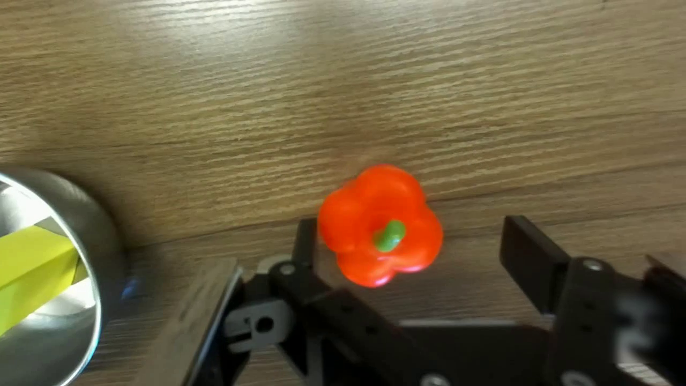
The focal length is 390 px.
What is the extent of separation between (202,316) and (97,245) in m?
0.12

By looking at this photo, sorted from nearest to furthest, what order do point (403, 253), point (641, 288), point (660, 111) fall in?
point (641, 288) → point (403, 253) → point (660, 111)

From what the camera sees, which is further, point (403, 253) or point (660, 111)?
point (660, 111)

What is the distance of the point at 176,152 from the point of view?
8.41 inches

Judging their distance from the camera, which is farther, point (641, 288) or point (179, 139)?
point (179, 139)

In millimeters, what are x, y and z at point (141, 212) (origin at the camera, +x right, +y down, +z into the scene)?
(-115, 10, 223)

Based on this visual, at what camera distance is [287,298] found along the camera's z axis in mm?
107

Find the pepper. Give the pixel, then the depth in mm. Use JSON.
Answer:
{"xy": [375, 209], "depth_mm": 169}

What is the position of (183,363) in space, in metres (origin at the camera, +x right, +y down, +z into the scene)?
(-0.034, 0.035, 0.082)

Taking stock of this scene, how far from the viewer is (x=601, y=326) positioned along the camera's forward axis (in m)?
0.09

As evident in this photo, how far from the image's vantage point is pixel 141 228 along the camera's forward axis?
0.23 meters

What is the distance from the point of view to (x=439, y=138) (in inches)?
8.19

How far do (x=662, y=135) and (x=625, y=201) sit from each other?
3.8 centimetres

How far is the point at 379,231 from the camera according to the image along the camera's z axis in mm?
167

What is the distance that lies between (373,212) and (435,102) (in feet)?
0.24

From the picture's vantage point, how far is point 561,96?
201 mm

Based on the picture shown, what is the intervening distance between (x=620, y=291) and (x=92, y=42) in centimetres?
24.9

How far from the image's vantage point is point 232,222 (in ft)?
0.73
